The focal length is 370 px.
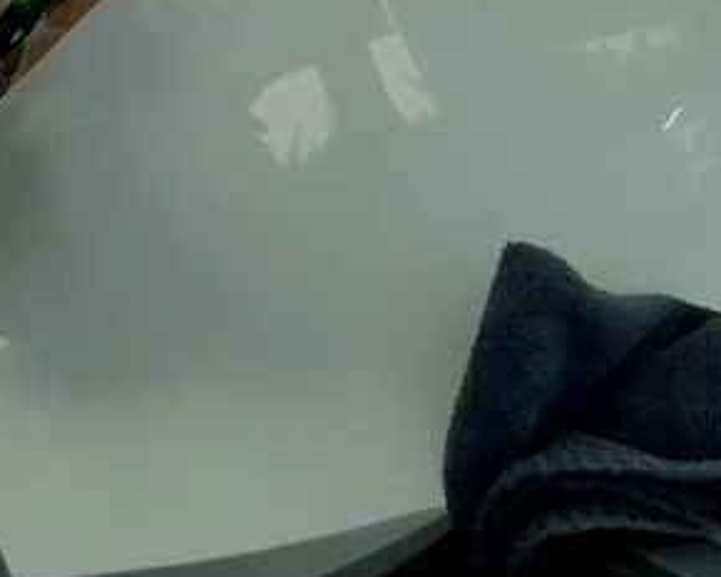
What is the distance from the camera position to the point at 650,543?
0.169 ft

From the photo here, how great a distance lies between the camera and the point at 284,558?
6.9 cm

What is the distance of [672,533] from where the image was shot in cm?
5.1

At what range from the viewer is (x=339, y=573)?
0.206ft

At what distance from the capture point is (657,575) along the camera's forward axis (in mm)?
40

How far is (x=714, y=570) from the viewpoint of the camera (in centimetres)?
3.5
